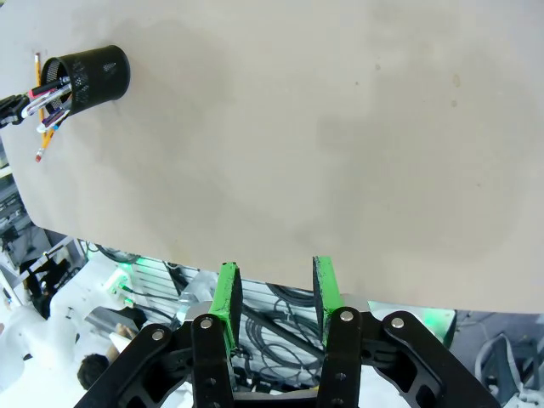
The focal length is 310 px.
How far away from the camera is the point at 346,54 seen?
26.1 cm

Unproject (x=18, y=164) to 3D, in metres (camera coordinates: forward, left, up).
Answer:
(0.584, 0.646, 0.118)

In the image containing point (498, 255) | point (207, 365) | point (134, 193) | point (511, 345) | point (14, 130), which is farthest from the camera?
point (511, 345)

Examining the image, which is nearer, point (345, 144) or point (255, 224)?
point (345, 144)

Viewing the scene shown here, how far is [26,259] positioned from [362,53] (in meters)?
3.182

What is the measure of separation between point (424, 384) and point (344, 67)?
0.885ft

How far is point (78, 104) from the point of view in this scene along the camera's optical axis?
0.295 meters

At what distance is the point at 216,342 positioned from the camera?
89 millimetres

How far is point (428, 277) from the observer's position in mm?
347

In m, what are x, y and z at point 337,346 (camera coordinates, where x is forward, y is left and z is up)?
(0.090, -0.020, -0.043)

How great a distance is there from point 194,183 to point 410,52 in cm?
30.4

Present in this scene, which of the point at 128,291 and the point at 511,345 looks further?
the point at 511,345

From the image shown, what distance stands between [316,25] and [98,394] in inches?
12.22

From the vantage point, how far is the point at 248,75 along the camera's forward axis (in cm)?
30.3

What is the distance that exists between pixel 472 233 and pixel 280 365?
0.682 metres

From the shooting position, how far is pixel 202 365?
80 mm

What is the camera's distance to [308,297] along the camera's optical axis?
0.614 m

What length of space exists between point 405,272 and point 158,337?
0.334 meters

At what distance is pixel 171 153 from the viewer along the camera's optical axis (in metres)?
0.390

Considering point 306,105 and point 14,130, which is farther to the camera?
point 14,130

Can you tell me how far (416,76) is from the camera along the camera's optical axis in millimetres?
247

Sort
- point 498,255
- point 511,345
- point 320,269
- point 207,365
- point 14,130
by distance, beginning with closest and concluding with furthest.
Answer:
point 207,365 < point 320,269 < point 498,255 < point 14,130 < point 511,345

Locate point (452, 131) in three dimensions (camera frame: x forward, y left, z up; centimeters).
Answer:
(25.8, -17.5, 7.8)
